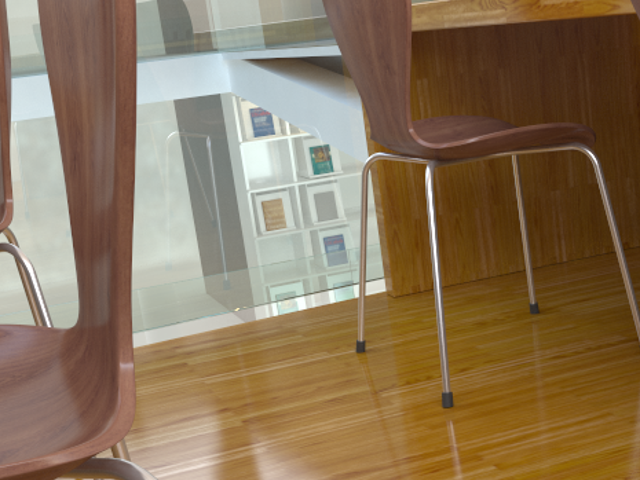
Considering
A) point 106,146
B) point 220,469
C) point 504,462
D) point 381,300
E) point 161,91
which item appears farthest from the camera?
point 381,300

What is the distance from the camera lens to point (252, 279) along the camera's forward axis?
258cm

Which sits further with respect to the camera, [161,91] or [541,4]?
[161,91]

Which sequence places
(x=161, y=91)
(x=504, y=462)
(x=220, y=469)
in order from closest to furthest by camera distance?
(x=504, y=462) → (x=220, y=469) → (x=161, y=91)

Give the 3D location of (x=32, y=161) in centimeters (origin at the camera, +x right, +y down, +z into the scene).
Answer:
(-54, -14, 239)

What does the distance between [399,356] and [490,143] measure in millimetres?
492

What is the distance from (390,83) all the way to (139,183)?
2.42 feet

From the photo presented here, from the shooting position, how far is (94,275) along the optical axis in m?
0.80

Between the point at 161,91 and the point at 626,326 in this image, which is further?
the point at 161,91

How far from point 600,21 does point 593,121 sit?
22cm

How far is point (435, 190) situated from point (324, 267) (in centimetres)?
29

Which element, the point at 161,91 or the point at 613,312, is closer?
the point at 613,312

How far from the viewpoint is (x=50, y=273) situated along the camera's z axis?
242cm

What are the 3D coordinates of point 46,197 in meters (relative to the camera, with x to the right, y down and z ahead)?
(-0.52, -0.08, 2.41)

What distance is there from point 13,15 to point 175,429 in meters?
0.88

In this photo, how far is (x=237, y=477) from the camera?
169 centimetres

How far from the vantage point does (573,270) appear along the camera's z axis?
8.75 feet

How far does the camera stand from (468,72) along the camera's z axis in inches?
103

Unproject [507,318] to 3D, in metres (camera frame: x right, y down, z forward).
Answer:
(0.36, 0.15, 2.33)

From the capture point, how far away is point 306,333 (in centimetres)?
244

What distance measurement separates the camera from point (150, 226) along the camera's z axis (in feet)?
8.16

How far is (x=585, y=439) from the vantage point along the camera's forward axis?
163 cm

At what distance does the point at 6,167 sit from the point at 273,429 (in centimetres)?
56
